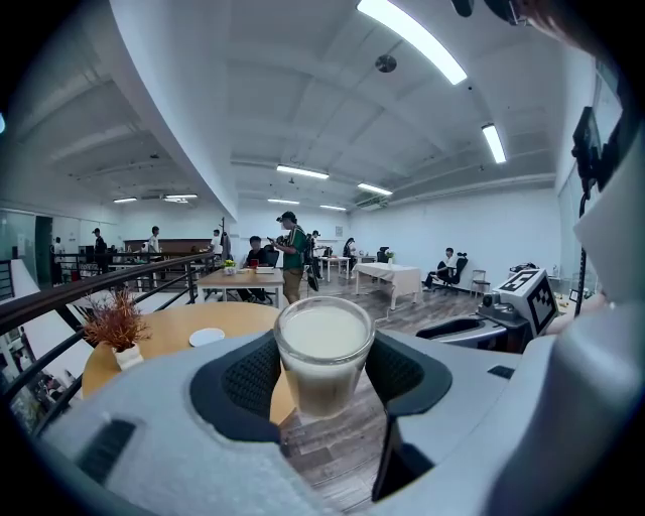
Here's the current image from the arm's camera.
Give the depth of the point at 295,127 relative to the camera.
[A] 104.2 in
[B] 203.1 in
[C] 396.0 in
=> A
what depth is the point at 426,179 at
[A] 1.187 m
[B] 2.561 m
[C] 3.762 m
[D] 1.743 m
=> C
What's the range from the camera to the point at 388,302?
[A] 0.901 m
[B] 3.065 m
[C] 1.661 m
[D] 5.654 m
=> B
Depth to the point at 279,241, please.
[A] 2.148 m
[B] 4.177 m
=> A
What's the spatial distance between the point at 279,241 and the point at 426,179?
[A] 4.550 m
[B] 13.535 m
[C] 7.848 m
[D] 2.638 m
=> A
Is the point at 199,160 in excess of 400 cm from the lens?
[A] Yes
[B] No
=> B
